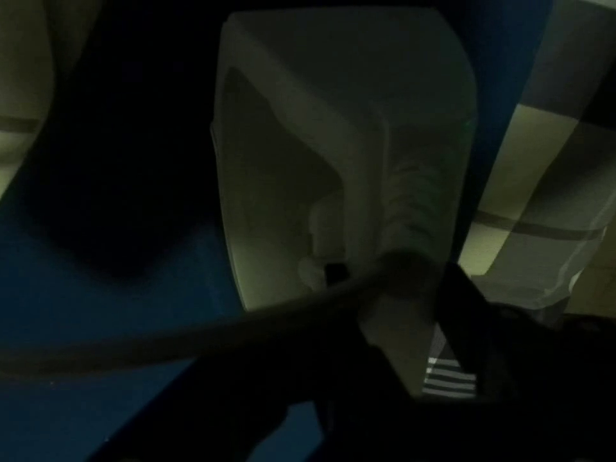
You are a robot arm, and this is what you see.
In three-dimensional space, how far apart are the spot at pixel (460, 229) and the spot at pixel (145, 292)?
0.209 meters
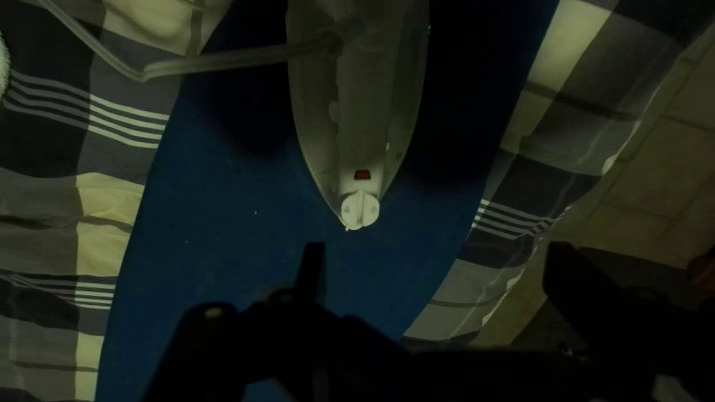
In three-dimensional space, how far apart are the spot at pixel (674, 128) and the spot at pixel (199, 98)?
1.318 meters
